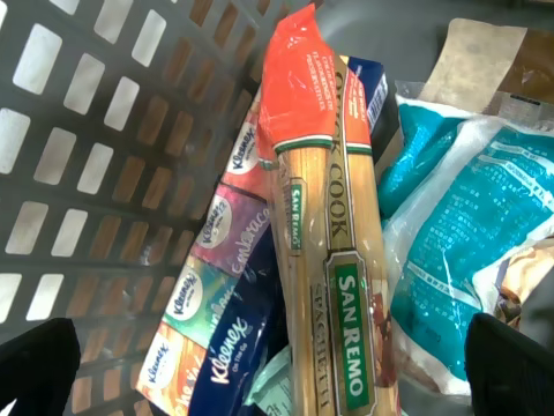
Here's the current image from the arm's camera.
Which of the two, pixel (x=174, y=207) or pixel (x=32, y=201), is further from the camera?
Pixel (x=174, y=207).
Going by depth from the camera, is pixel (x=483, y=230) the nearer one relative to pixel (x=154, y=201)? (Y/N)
Y.
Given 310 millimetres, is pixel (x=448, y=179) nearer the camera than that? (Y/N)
Y.
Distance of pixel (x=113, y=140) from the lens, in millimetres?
195 millimetres.
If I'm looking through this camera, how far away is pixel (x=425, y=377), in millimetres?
199 millimetres.
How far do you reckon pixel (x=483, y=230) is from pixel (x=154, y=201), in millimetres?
185 millimetres.
